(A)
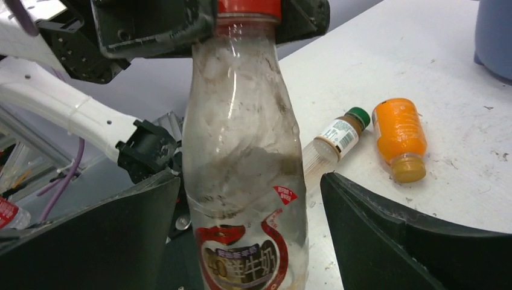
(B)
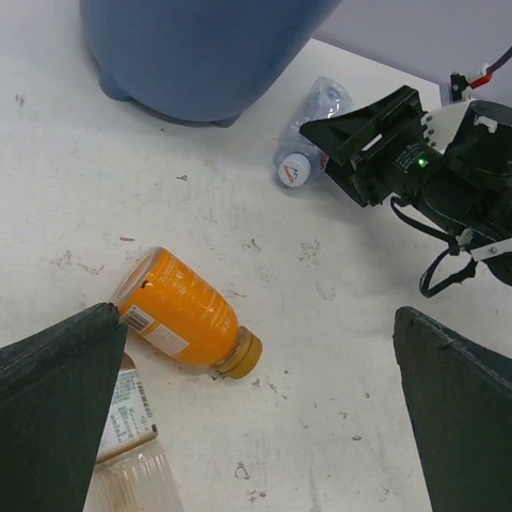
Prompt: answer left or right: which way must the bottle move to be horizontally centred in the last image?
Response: Right

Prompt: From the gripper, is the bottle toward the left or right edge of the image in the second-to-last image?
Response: Right

